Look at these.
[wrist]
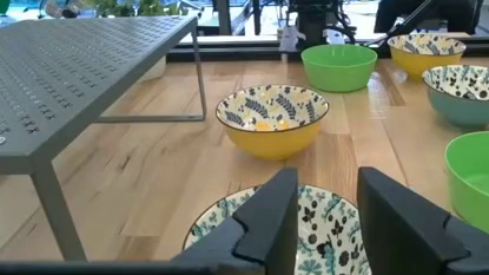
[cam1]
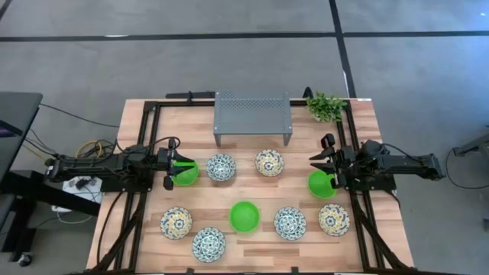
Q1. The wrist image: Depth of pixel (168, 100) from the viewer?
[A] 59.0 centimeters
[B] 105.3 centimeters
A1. A

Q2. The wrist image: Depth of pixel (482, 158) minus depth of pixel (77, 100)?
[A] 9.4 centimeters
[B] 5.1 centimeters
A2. A

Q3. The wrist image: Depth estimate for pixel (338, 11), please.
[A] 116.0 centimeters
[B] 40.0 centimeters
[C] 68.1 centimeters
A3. C

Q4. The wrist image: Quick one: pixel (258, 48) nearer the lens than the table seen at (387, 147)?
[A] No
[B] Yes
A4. A

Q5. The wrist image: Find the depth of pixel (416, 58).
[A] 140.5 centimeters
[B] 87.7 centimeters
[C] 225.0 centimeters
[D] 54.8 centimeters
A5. D

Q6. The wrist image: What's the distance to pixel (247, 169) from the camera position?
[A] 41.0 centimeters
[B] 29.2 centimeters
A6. A

